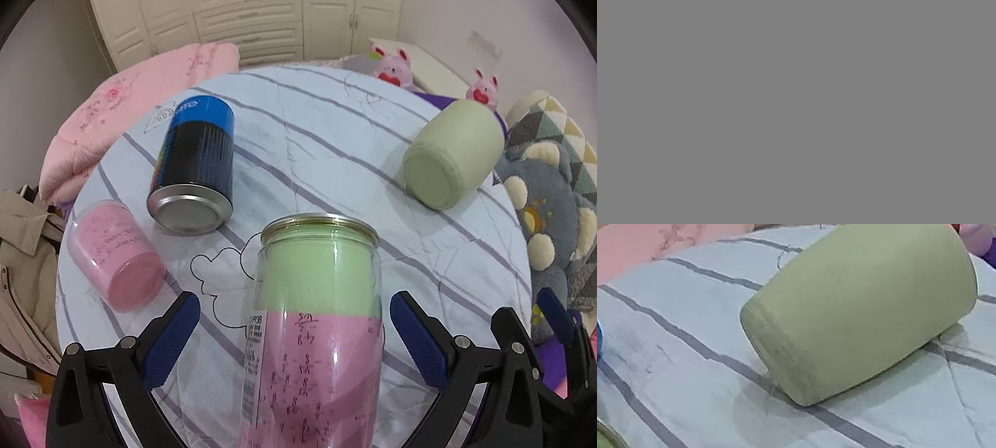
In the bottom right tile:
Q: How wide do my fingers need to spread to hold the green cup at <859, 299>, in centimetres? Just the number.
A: 7
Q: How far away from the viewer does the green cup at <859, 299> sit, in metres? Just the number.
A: 0.20
